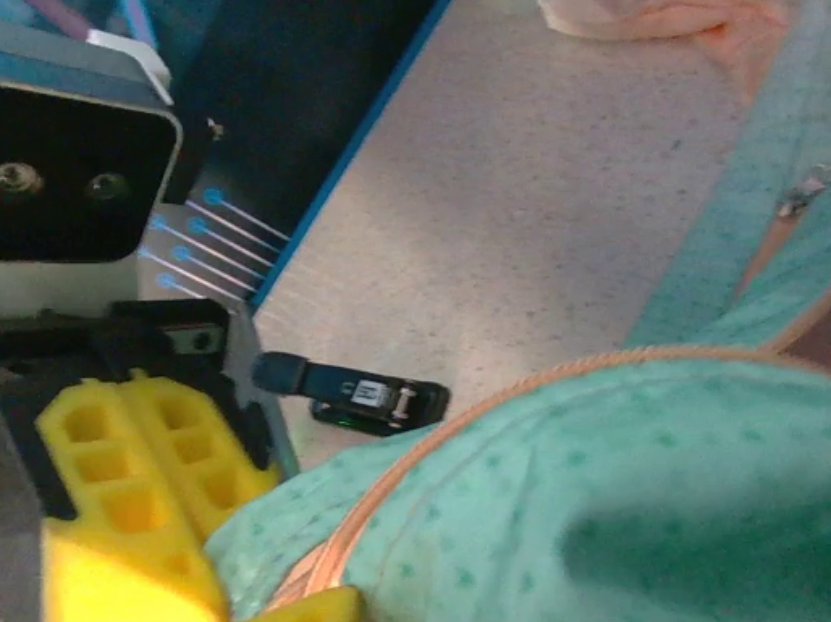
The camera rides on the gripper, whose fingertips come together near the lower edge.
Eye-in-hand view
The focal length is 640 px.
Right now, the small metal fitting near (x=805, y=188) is 9 inches from the gripper tips.
